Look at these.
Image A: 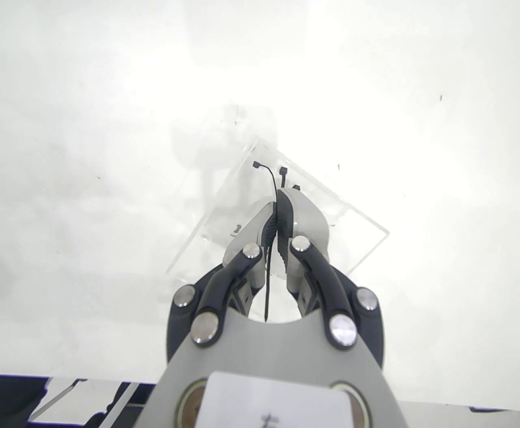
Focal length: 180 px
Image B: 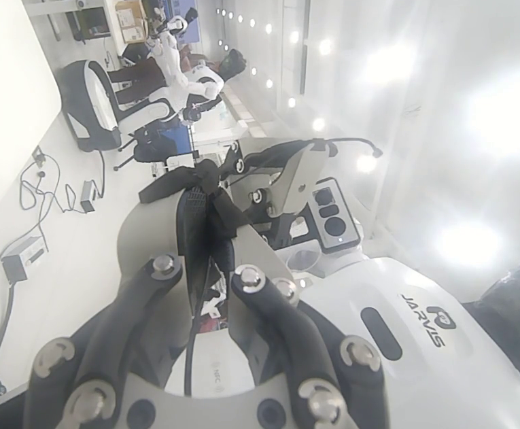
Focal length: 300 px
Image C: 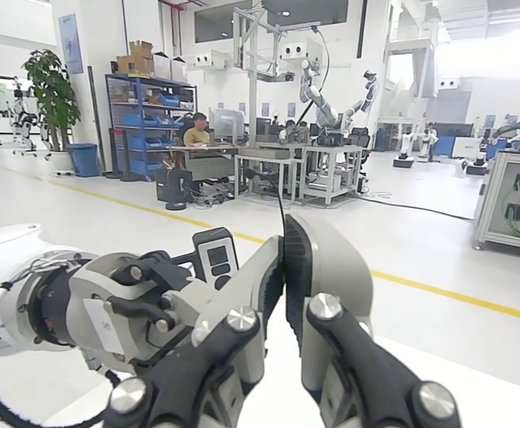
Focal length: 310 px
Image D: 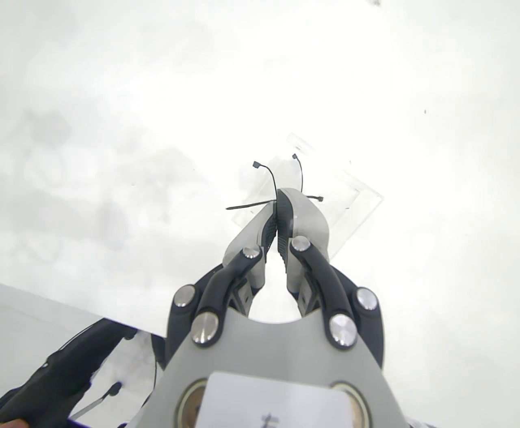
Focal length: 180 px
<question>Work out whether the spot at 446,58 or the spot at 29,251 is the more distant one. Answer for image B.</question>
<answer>The spot at 446,58.</answer>
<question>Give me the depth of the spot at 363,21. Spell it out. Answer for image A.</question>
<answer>One hundred three millimetres.</answer>
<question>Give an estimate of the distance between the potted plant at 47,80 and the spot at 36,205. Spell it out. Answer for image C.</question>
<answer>Two thousand one hundred seventy-five millimetres.</answer>
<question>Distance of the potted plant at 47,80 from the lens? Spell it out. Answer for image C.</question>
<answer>Four thousand eight hundred three millimetres.</answer>
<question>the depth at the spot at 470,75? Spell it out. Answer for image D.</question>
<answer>One hundred fifty-six millimetres.</answer>
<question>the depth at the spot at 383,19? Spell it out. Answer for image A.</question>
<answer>One hundred three millimetres.</answer>
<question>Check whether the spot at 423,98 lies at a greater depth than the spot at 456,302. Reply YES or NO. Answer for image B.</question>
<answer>YES.</answer>
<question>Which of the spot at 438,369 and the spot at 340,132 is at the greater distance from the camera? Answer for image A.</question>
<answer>The spot at 438,369.</answer>
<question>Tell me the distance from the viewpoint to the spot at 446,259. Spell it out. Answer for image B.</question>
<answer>Four thousand one hundred eighteen millimetres.</answer>
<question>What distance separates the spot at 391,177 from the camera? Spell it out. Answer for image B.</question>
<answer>Four thousand five hundred thirty-two millimetres.</answer>
